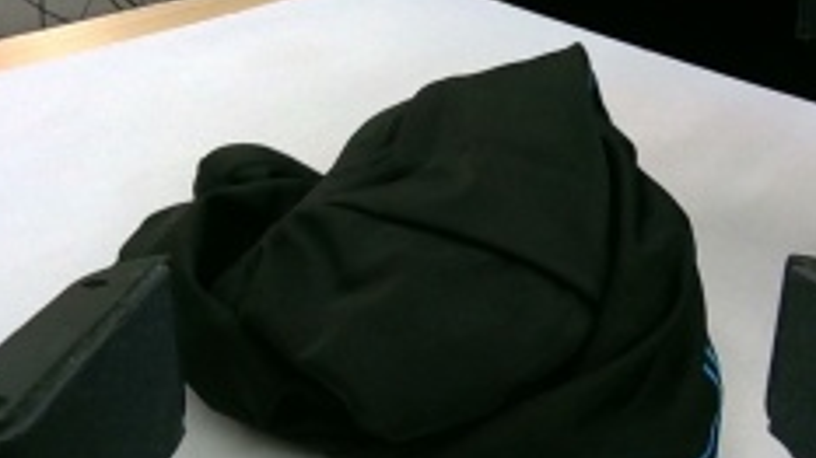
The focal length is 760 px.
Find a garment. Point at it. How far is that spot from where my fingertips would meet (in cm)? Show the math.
Where the fingertips would meet: pixel (481, 292), depth: about 11.4 cm
Garment: pixel (464, 295), depth: about 20.6 cm
Forward = object depth - fingertip depth = 20.6 - 11.4 = 9.2 cm
Right of the fingertips: about 0.3 cm
Down from the fingertips: about 0.7 cm
Straight-line distance = sqrt(forward^2 + right^2 + down^2) = sqrt(9.2^2 + 0.3^2 + 0.7^2) = 9.2 cm
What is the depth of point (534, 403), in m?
0.20
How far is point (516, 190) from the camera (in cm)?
21.8
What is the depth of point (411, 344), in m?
0.20
